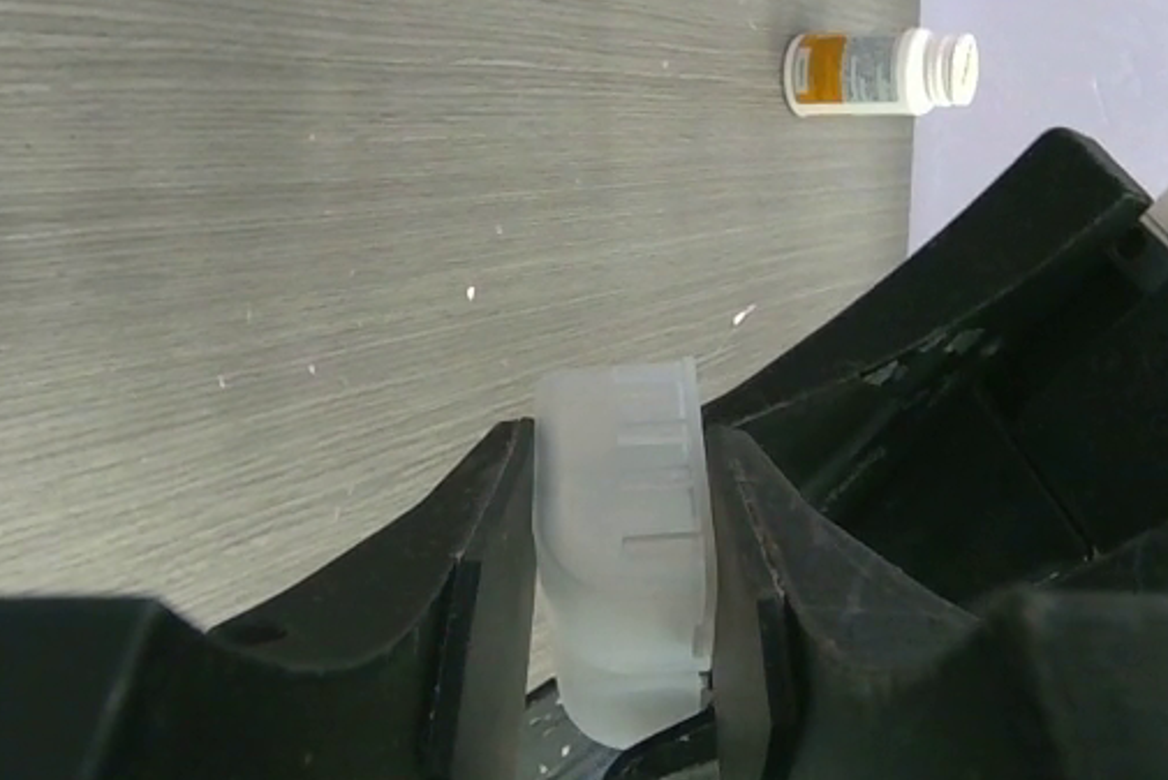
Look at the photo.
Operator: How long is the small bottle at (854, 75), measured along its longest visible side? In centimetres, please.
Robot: 11.3 cm.
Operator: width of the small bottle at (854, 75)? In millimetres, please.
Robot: Best guess: 45 mm.
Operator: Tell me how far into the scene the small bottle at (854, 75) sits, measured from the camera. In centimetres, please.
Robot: 58.9 cm, roughly.
